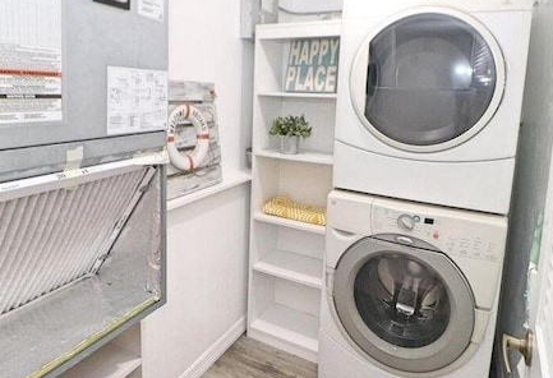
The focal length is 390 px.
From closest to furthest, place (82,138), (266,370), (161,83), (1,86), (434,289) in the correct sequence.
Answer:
(1,86), (82,138), (161,83), (434,289), (266,370)

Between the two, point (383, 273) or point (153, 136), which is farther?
point (383, 273)

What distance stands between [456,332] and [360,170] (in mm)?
789

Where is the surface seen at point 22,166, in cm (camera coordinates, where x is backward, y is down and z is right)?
(-79, -5, -52)

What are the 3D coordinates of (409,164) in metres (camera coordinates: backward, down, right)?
(-1.74, -0.11, 0.58)

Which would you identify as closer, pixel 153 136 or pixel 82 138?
pixel 82 138

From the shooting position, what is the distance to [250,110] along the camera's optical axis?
2423 millimetres

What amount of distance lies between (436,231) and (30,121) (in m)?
1.52

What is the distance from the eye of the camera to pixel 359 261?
1866mm

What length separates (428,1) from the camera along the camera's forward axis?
5.20 ft

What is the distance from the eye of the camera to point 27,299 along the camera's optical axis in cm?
113

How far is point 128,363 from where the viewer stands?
134cm

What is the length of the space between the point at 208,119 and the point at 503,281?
1811mm

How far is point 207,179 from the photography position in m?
2.02

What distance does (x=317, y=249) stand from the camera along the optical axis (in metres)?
2.64

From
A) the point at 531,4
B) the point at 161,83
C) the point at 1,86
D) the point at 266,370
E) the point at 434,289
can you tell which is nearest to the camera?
the point at 1,86

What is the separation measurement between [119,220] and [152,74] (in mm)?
480

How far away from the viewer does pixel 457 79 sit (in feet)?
5.34

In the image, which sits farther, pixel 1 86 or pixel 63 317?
pixel 63 317

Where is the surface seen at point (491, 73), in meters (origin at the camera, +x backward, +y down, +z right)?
(-1.56, -0.46, 0.85)

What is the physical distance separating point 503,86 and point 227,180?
1.39m

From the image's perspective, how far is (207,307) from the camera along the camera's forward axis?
7.36 ft

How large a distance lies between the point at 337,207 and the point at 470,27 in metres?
0.94
